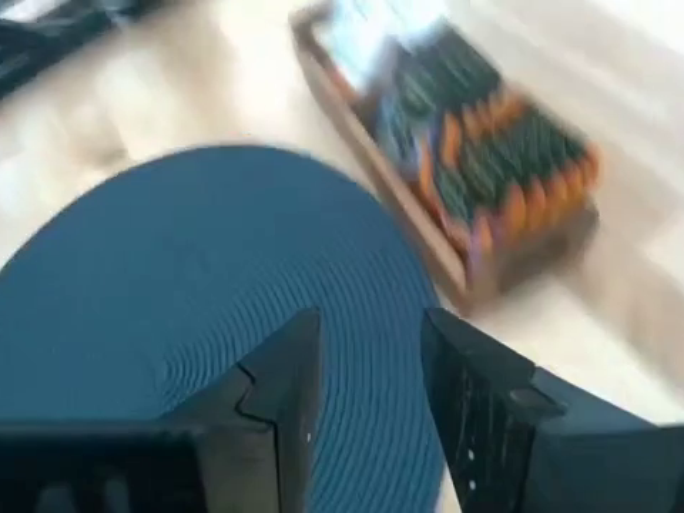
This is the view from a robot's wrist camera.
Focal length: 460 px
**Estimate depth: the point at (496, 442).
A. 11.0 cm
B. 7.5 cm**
B

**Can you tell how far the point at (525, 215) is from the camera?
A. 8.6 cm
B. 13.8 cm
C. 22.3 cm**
C

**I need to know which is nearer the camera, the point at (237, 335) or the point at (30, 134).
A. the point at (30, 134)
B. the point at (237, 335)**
B

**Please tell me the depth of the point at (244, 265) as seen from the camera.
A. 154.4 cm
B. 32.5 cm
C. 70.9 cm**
B

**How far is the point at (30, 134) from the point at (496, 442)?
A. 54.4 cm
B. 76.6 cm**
A

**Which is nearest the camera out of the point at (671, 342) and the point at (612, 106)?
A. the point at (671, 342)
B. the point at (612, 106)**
A

